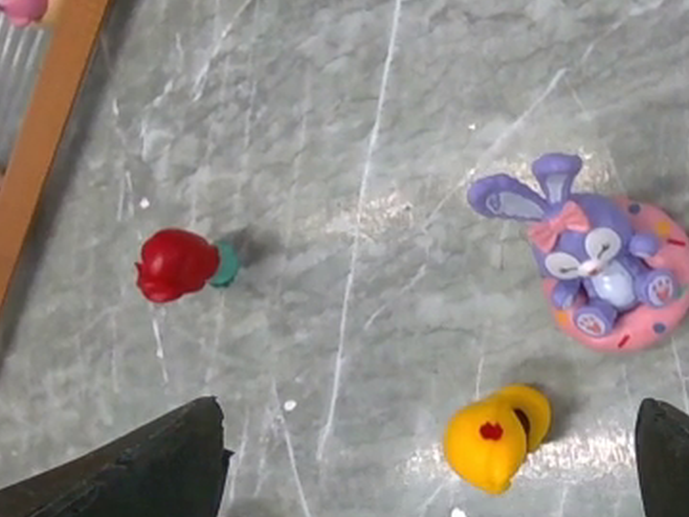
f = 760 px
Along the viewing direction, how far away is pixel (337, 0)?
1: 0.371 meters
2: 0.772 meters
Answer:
1: 0.371 meters
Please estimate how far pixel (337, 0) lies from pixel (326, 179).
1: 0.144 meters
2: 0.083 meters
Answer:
2: 0.083 meters
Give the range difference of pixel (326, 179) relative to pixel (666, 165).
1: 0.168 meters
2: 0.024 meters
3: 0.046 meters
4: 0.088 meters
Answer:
4: 0.088 meters
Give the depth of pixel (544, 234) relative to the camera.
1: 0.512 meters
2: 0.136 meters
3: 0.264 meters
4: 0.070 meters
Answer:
3: 0.264 meters
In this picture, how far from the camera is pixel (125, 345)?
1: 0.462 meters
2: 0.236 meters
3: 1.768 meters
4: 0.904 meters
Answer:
1: 0.462 meters
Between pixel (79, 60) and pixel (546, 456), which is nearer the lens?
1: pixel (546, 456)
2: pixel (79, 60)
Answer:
1: pixel (546, 456)
